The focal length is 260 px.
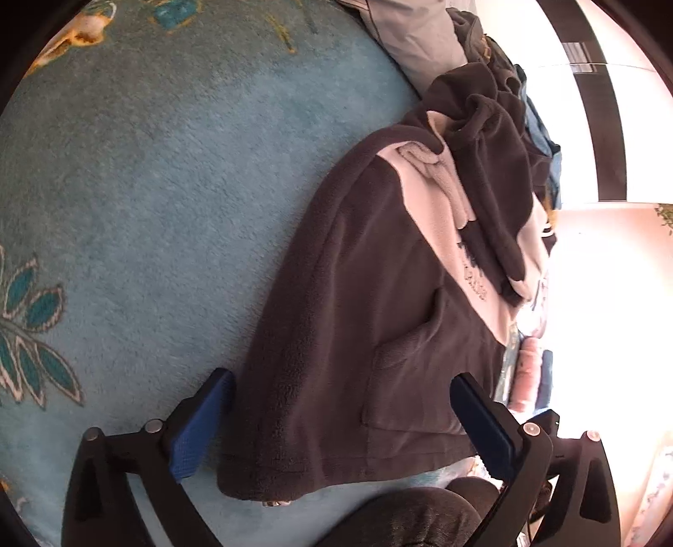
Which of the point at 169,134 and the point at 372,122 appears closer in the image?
the point at 169,134

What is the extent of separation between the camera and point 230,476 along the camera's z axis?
101mm

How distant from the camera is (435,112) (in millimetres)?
193

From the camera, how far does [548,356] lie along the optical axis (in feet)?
1.726

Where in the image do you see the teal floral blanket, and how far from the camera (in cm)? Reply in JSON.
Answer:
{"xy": [147, 189], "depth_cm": 8.3}

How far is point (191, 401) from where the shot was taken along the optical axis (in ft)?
0.266

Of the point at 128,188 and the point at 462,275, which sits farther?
the point at 462,275

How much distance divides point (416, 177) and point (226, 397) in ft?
0.687

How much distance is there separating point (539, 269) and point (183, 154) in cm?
44.8

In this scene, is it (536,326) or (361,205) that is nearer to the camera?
(361,205)

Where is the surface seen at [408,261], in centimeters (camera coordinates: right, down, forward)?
(5.3, -2.3, 18.6)

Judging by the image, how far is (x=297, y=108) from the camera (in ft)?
0.438

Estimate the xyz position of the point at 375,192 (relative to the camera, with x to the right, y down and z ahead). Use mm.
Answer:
(25, -67, 161)

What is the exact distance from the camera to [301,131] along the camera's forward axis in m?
0.137

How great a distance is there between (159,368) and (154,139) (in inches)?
4.13

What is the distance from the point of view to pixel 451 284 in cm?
22.5

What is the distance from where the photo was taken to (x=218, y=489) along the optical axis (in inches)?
3.99

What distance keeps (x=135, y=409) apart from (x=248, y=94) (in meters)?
0.174
